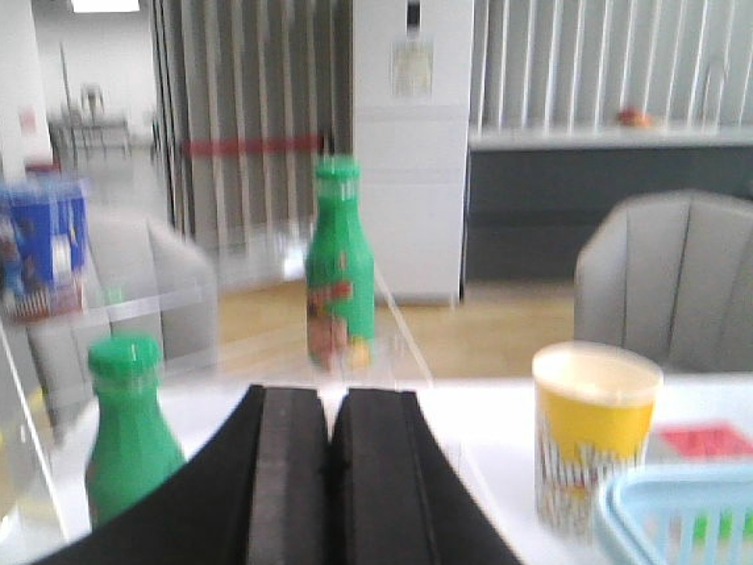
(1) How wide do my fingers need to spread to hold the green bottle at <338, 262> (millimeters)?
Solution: 61 mm.
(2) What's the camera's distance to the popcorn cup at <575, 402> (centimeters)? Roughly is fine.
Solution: 61 cm.
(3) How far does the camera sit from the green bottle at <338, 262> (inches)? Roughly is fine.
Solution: 22 in.
